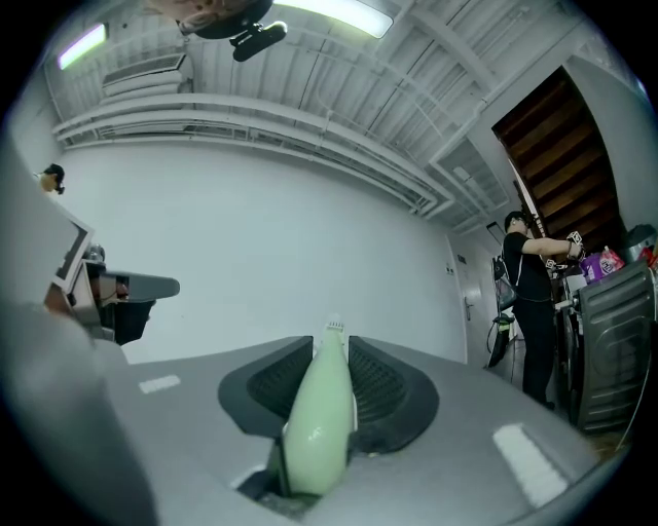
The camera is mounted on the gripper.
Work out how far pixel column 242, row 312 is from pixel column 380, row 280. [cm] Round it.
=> Around 103 cm
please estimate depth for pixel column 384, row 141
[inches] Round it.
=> Around 53 in
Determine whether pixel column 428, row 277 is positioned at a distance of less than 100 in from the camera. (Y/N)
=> Y
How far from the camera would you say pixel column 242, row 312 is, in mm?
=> Around 778 mm
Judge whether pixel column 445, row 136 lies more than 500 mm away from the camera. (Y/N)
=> Y
